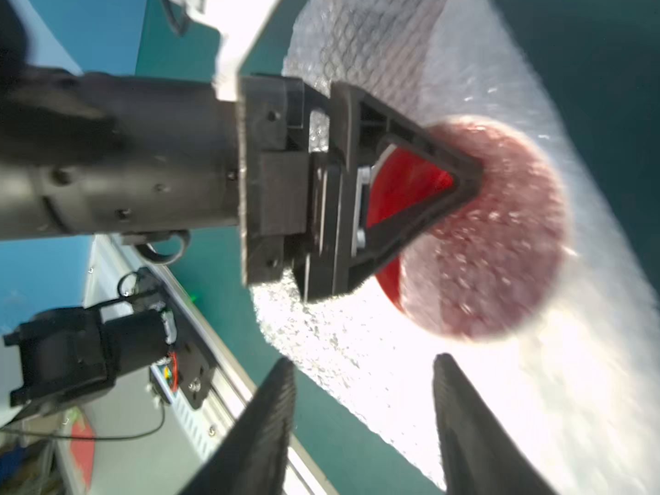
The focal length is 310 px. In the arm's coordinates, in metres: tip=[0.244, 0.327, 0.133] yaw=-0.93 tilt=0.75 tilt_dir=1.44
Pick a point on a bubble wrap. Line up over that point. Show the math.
Bubble wrap: at (588, 386)
Going straight down, the gripper lands at: (464, 304)
Error right in the picture ≈ 0.062 m
Error up in the picture ≈ -0.032 m
Picture right, in the arm's axes = (cos(yaw), sin(yaw)) = (cos(-0.93), sin(-0.93)) = (0.598, -0.802)
Picture up, in the arm's axes = (-sin(yaw), cos(yaw)) = (0.802, 0.598)
Move = error right × picture right + error up × picture up = 0.062 × (0.598, -0.802) + (-0.032) × (0.802, 0.598) = (0.011, -0.069) m
Target = tip + move = (0.244, 0.327) + (0.011, -0.069) = (0.255, 0.258) m
Length of the move = √(0.011² + (-0.069)²) = 0.070 m
Lined up to begin with (within 0.02 m)? 0.070 ≥ 0.02, so no
